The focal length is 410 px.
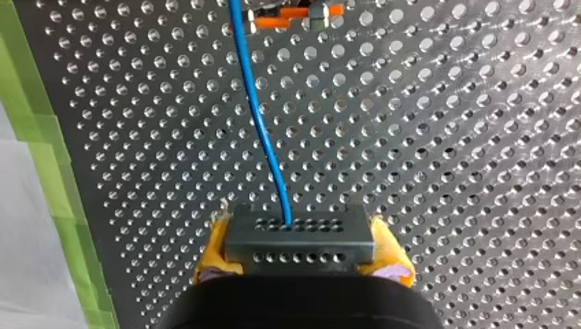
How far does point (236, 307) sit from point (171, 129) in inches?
11.66

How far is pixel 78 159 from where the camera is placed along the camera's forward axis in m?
0.385

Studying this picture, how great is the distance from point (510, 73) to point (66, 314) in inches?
20.75

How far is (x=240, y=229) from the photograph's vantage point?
0.118 m

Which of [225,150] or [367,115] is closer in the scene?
[367,115]

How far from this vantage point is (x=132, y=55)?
328mm

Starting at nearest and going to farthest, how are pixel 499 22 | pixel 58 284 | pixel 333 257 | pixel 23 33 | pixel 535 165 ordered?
pixel 333 257
pixel 499 22
pixel 535 165
pixel 23 33
pixel 58 284

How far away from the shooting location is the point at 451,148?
1.037ft

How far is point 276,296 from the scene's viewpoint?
0.079 metres

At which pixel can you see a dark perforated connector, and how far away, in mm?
(296,233), 116 mm

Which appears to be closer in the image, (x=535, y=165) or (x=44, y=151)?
(x=535, y=165)

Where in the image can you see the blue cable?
[263,130]

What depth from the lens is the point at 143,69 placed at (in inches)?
13.03

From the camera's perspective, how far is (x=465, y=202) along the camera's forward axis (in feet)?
1.081

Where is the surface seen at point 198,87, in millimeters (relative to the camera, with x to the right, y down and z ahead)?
(-75, -71, 329)

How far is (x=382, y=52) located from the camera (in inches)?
11.42

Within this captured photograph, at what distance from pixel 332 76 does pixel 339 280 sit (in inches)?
9.50

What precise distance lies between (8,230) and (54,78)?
0.205 meters

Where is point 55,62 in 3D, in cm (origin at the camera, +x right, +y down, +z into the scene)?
(-19.7, -9.4, 34.4)
